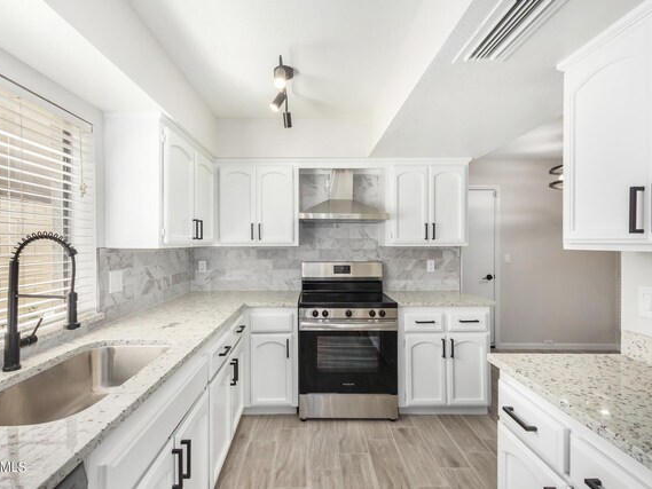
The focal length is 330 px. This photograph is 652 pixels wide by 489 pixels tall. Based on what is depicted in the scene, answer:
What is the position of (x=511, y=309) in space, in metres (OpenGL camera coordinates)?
(2.34, -0.83, -4.28)

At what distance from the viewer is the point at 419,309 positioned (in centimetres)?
263

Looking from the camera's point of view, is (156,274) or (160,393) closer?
(160,393)

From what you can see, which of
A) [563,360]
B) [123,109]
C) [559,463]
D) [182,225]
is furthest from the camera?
[182,225]

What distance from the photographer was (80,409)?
1331 mm

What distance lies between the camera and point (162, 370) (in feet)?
3.77

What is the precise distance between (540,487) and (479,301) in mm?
1688

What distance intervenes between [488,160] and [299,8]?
350cm

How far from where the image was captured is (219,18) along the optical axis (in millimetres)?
1554

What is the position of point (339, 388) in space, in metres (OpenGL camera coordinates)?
(0.10, -1.10, -2.53)

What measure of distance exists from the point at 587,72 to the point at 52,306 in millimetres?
2492

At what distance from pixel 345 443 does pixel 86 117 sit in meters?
2.52

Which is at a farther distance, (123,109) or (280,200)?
(280,200)

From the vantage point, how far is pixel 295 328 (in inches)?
101

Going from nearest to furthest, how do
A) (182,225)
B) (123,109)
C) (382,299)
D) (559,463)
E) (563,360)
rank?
(559,463)
(563,360)
(123,109)
(182,225)
(382,299)

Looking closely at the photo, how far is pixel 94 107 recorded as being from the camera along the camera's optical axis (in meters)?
1.74

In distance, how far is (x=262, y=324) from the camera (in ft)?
8.39

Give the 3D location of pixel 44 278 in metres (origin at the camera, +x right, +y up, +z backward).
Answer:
(-1.34, -0.16, -1.52)

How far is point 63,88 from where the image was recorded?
1.55m

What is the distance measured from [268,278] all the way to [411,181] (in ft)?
5.21

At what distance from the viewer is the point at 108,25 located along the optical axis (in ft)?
4.19

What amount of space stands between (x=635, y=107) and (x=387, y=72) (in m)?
1.34

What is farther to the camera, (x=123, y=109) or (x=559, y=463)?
(x=123, y=109)
